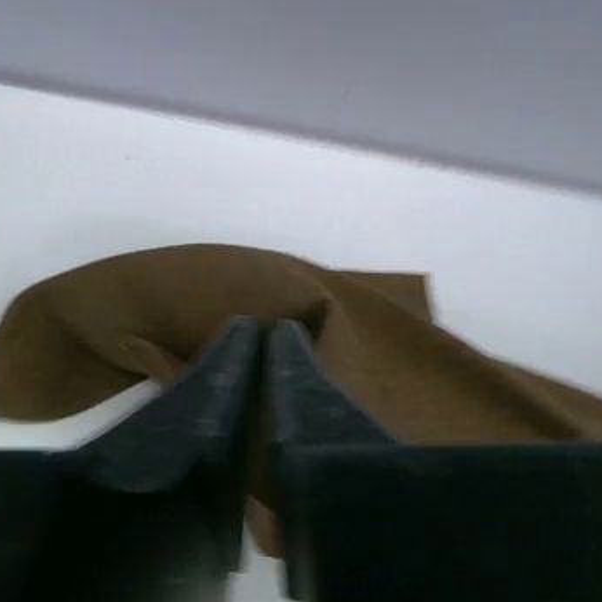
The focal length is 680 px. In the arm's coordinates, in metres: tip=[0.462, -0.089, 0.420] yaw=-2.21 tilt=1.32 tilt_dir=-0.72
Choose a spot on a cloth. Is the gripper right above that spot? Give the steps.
Cloth: at (113, 322)
Spot straight below the gripper: (121, 487)
Error right in the picture ≈ -0.021 m
Error up in the picture ≈ 0.108 m
Picture right, in the arm's axes = (cos(yaw), sin(yaw)) = (cos(-2.21), sin(-2.21)) = (-0.597, -0.803)
Picture up, in the arm's axes = (-sin(yaw), cos(yaw)) = (0.803, -0.597)
Move = error right · picture right + error up · picture up = -0.021 · (-0.597, -0.803) + 0.108 · (0.803, -0.597) = (0.099, -0.048) m
New position = tip + move = (0.462, -0.089) + (0.099, -0.048) = (0.561, -0.137) m
Distance to move = √(0.099² + (-0.048)²) = 0.110 m
Lined up (within 0.02 m)? 0.110 ≥ 0.02, so no
